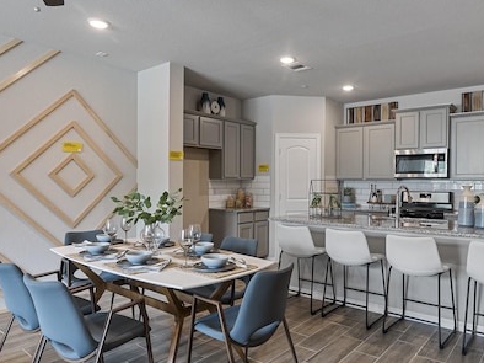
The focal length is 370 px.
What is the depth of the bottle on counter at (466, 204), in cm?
341.8
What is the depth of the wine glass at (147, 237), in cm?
270.3
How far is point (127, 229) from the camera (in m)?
2.896
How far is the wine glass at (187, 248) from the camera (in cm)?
260.7
